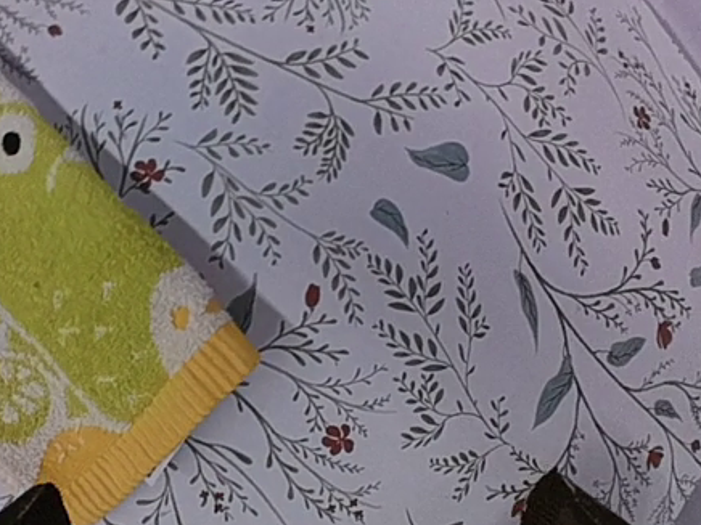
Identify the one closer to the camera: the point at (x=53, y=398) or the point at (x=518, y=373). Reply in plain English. Measured from the camera, the closer of the point at (x=53, y=398) and the point at (x=518, y=373) is the point at (x=53, y=398).
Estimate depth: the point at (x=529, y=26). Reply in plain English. The estimated depth of the point at (x=529, y=26) from the camera is 26.8 centimeters.
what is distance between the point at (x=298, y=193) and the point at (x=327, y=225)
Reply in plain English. The direct distance between the point at (x=298, y=193) and the point at (x=327, y=225) works out to 1.8 centimeters.
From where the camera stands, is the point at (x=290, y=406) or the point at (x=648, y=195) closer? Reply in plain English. When the point at (x=290, y=406) and the point at (x=648, y=195) are compared by distance to the camera, the closer is the point at (x=290, y=406).
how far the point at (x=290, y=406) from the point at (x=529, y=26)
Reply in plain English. Taking depth into account, the point at (x=290, y=406) and the point at (x=529, y=26) are 22.8 centimeters apart.
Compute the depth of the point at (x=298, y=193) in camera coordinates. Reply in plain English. In camera coordinates, the point at (x=298, y=193) has a depth of 22.7 centimeters.
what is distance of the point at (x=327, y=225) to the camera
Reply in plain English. In this image, the depth of the point at (x=327, y=225) is roughly 23.0 centimeters.
